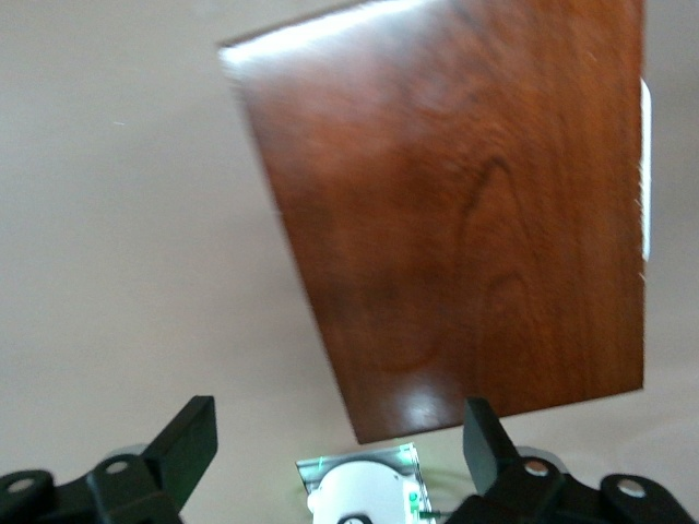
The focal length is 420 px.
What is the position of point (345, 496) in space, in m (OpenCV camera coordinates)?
(-0.011, 0.341, 0.626)

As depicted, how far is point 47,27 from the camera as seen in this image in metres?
0.448

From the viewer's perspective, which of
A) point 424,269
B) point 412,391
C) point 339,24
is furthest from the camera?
point 412,391

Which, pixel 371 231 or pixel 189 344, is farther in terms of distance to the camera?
pixel 189 344

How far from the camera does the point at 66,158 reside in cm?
50.2

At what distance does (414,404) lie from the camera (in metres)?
0.373

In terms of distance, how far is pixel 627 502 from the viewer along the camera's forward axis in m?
0.091

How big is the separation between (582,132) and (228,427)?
2.018ft

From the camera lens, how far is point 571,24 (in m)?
0.257

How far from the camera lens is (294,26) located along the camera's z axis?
10.33 inches

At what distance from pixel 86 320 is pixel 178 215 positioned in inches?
8.56

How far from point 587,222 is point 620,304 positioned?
0.078 meters

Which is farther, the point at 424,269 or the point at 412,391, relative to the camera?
the point at 412,391

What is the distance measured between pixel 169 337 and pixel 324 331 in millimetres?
348

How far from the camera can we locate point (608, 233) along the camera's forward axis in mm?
308

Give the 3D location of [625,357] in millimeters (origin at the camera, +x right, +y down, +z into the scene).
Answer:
(227, 76, 349)

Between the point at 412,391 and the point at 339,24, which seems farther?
the point at 412,391

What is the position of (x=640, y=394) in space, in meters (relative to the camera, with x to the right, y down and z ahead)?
(0.422, 0.188, 0.615)

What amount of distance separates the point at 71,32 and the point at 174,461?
0.515m

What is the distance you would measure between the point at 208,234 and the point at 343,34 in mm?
342

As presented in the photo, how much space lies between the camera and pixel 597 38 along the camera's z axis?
26.0 cm

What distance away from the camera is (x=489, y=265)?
1.049ft

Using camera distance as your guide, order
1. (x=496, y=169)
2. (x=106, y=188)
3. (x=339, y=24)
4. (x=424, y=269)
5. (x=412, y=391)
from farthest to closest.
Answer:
(x=106, y=188), (x=412, y=391), (x=424, y=269), (x=496, y=169), (x=339, y=24)
